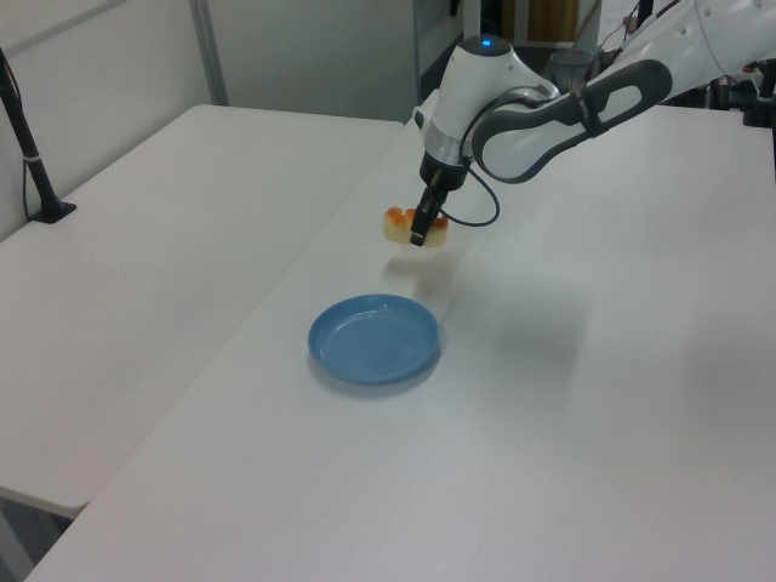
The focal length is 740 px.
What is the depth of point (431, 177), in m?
1.137
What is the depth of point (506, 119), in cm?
95.2
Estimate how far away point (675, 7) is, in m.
0.874
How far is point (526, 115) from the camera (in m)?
0.943
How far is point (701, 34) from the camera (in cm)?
85.2
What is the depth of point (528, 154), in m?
0.952
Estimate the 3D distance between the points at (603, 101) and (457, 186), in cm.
30.2
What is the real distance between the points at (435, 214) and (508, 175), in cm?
22.8
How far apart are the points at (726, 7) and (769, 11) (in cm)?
4.4
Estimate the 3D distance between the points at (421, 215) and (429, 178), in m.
0.058
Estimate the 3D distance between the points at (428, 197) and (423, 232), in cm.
5.8
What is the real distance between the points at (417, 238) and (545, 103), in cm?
32.2
